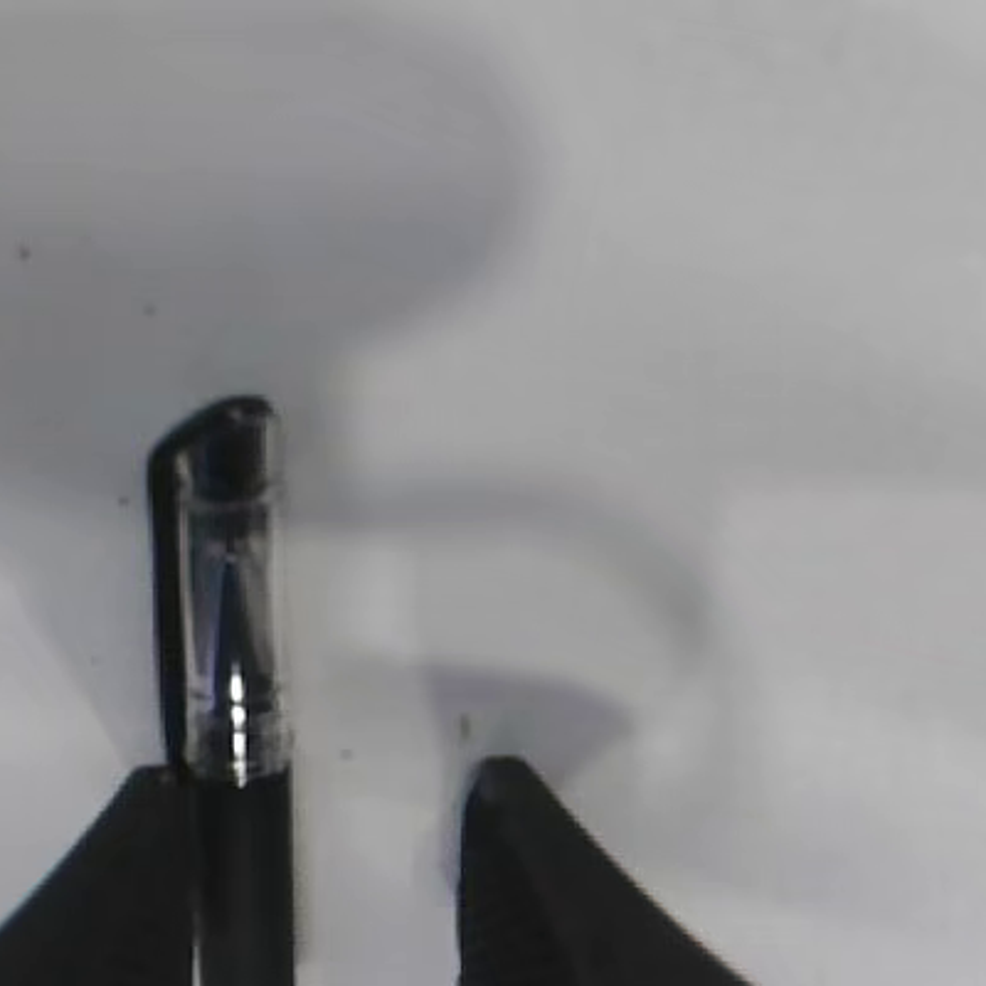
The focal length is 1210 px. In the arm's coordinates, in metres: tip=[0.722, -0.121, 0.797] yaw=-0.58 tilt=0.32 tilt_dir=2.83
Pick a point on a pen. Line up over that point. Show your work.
Pen: at (228, 743)
Spot straight below the gripper: (321, 797)
Error right in the image ~ -0.006 m
Error up in the image ~ 0.011 m
Image right, in the arm's axes = (cos(yaw), sin(yaw)) = (cos(-0.58), sin(-0.58)) = (0.836, -0.548)
Image up, in the arm's axes = (-sin(yaw), cos(yaw)) = (0.548, 0.836)
Move = error right * image right + error up * image up = -0.006 * (0.836, -0.548) + 0.011 * (0.548, 0.836) = (0.001, 0.012) m
New position = tip + move = (0.722, -0.121) + (0.001, 0.012) = (0.723, -0.109) m
Length of the move = sqrt(0.001**2 + 0.012**2) = 0.012 m
Lined up before moving (within 0.02 m)? 0.012 < 0.02, so yes
